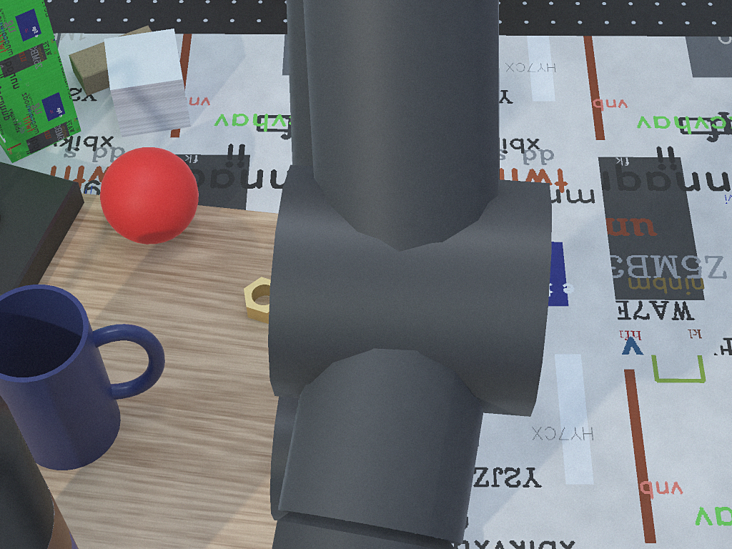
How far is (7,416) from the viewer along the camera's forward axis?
0.543 meters

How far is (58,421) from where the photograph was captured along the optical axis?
2.416 feet

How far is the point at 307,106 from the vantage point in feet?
1.403

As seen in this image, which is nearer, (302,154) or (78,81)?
(302,154)

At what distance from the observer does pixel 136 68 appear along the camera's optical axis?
0.910 m

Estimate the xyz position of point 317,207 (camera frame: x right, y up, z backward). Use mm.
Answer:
(-13, 18, -347)

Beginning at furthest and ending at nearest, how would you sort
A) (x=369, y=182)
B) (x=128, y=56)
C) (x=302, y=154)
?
(x=128, y=56) > (x=302, y=154) > (x=369, y=182)

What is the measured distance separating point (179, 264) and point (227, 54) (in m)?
0.202

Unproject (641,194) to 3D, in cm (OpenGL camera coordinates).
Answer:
(19.8, 5.7, -90.9)

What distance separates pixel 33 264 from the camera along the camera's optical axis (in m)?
0.849

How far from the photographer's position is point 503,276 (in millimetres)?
338

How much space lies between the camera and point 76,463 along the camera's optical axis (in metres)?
0.782

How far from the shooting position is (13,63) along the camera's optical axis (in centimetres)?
85.9

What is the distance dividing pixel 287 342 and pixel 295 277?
18 millimetres

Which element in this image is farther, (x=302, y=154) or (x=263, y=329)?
(x=263, y=329)

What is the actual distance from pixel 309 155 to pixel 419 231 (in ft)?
0.371

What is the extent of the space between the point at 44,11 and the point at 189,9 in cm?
142.5

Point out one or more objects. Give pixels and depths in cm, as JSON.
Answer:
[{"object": "block", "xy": [146, 83], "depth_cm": 90.1}]
